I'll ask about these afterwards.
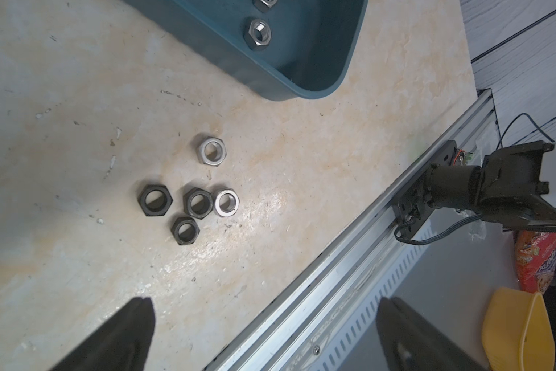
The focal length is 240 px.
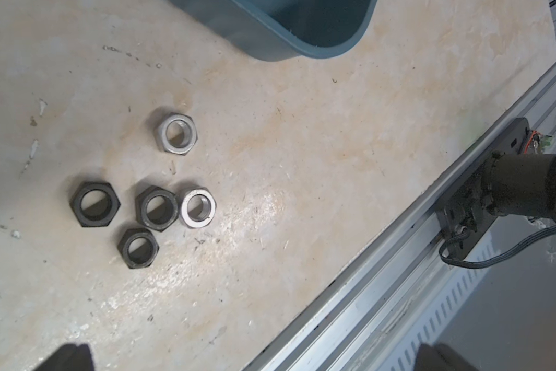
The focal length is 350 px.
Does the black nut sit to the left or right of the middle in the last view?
left
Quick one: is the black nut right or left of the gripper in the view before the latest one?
left
